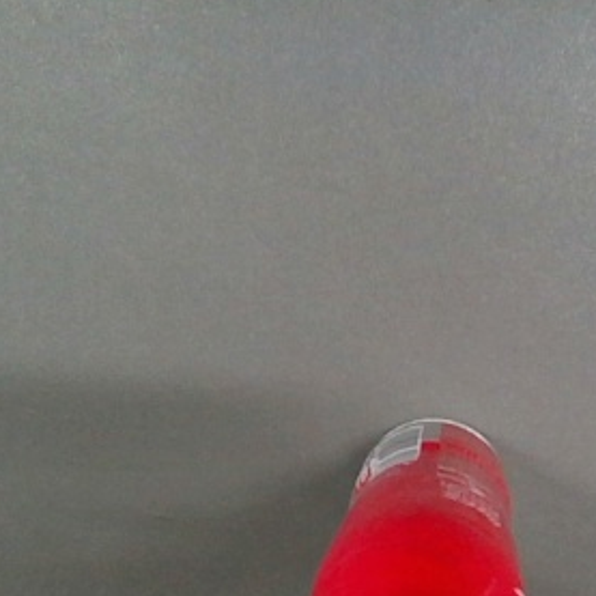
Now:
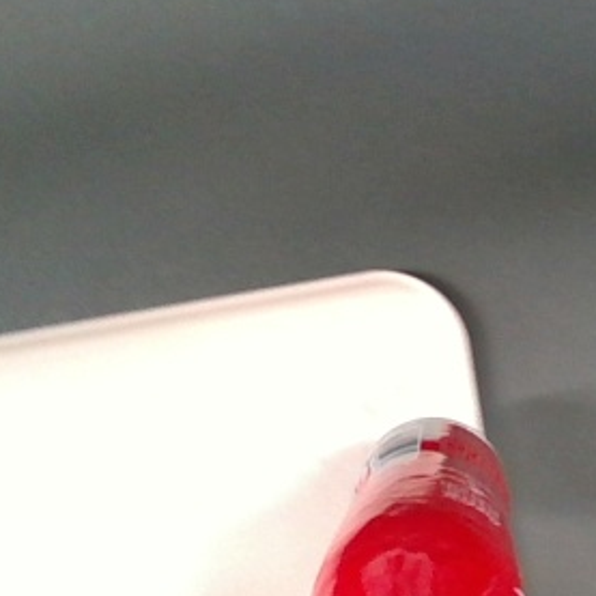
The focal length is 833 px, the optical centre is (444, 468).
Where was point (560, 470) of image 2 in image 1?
out of view
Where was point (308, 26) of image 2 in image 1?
out of view
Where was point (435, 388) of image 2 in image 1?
out of view
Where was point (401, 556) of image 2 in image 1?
moved
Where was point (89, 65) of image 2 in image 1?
out of view
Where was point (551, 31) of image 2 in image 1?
out of view
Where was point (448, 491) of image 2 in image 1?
moved
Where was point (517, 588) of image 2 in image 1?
moved
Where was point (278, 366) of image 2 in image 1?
out of view
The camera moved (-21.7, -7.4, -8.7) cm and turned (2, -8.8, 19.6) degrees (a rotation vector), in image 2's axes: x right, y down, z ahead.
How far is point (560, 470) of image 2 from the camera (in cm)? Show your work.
In image 1: out of view, so can't triangulate
Estimated depth ≈ 36.7 cm
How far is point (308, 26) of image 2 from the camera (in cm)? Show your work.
In image 1: out of view, so can't triangulate
Estimated depth ≈ 33.3 cm
